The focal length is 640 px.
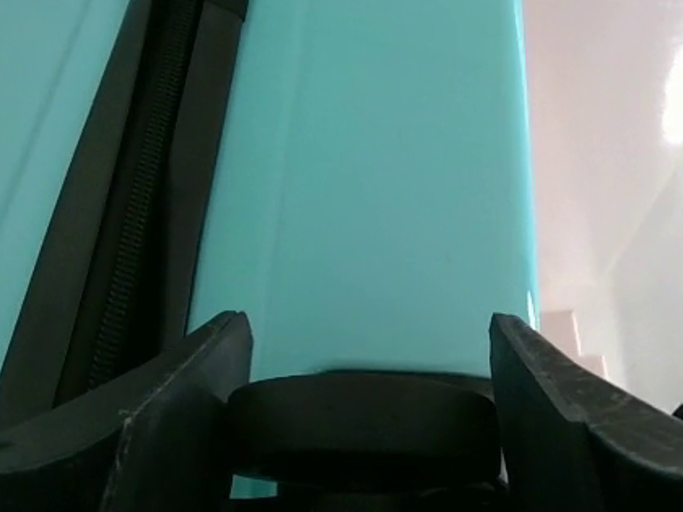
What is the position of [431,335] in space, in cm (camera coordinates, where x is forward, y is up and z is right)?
(16.8, -2.1, 2.4)

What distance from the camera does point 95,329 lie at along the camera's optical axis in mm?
150

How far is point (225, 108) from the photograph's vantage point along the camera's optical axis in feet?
0.636

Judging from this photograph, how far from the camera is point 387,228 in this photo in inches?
7.11

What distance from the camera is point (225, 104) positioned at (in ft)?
0.636

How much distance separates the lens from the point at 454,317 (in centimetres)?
17.1

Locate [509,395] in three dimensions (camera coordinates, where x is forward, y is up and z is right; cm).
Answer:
(11.6, -2.6, 3.1)

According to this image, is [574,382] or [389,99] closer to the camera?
[574,382]

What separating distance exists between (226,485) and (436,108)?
0.128 metres

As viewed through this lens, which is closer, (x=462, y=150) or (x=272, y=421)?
(x=272, y=421)

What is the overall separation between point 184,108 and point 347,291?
0.235ft

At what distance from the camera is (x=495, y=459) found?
116 millimetres

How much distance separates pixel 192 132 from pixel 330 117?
4.1 cm

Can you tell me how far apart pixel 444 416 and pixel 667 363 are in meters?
1.409

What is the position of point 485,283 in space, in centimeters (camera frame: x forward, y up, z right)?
(17.6, -0.8, 4.1)

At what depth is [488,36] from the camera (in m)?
0.212

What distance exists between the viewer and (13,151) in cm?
18.2

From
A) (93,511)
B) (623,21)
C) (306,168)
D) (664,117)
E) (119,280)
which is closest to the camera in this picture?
(93,511)

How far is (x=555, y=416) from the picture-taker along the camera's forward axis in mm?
83

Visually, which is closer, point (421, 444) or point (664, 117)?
point (421, 444)

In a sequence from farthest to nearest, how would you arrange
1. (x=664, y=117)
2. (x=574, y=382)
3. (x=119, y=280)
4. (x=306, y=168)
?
1. (x=664, y=117)
2. (x=306, y=168)
3. (x=119, y=280)
4. (x=574, y=382)

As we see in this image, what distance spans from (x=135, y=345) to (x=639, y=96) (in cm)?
63.3

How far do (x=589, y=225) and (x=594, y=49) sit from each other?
32.6 cm
